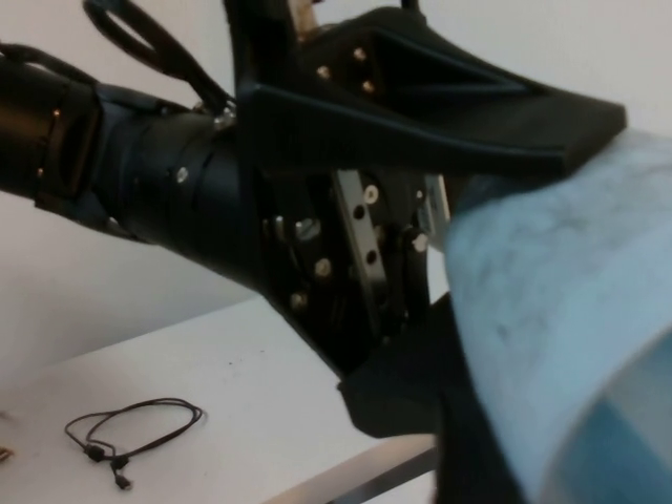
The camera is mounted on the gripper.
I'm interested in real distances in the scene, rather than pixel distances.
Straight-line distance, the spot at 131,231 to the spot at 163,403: 25.3 in.
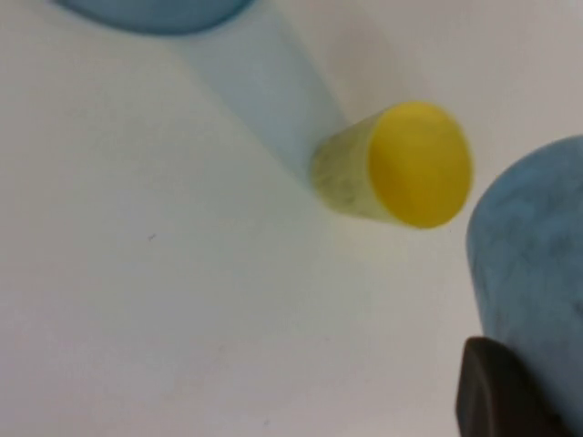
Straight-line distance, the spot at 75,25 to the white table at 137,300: 6.3 in.
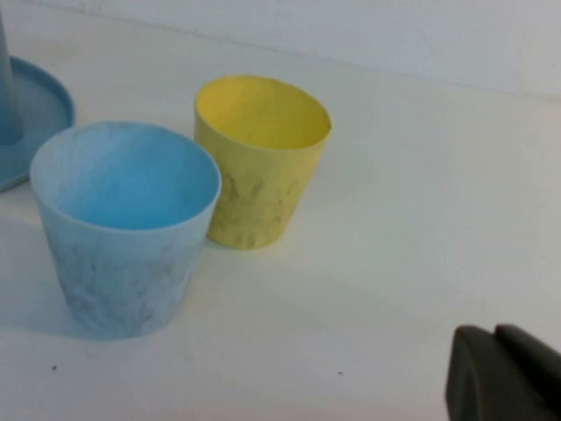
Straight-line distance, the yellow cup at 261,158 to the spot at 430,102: 13.4 in.
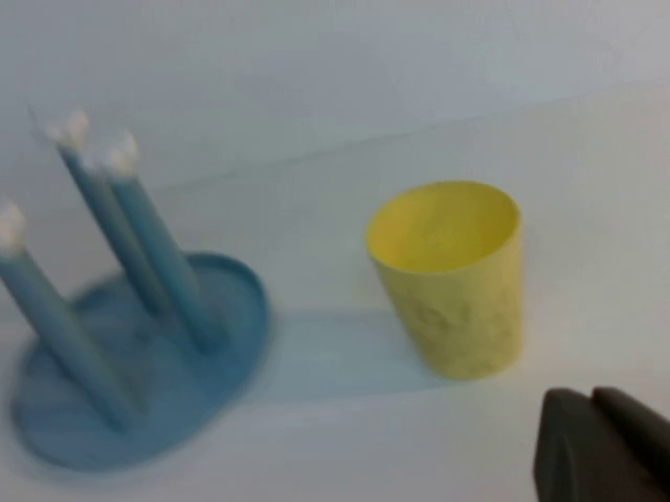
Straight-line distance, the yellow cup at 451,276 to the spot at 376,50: 12.3 in.
